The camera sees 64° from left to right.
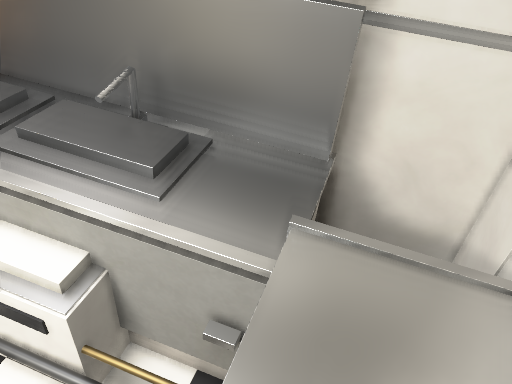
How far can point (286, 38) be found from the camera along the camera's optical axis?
57.19 inches

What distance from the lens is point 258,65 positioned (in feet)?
5.079

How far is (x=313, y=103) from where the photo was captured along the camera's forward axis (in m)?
1.559

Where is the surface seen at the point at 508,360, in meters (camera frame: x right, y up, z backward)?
(0.600, -0.401, -0.971)

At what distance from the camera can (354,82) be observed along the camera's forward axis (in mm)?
1692

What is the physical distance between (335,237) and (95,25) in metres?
1.315

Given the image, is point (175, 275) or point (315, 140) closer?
point (175, 275)

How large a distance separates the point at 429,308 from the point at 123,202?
0.992 metres

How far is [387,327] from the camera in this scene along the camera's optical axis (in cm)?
101.4

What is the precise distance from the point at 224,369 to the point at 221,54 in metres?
1.300

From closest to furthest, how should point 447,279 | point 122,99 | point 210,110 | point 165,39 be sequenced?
point 447,279 → point 165,39 → point 210,110 → point 122,99

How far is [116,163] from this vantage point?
1480mm

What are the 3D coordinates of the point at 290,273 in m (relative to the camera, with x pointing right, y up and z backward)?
(0.095, -0.224, -1.123)

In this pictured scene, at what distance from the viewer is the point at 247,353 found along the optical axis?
3.048 ft

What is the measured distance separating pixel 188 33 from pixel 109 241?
0.835 metres

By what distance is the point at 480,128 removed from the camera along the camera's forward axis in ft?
5.321

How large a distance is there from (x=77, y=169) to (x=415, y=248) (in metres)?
1.609

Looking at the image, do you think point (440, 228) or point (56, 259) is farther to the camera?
point (440, 228)

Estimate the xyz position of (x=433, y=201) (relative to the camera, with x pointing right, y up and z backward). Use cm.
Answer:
(81.6, -4.4, -187.9)

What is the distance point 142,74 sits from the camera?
175.6 centimetres

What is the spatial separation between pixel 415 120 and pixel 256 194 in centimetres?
75.9

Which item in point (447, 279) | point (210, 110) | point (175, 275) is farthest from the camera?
point (210, 110)
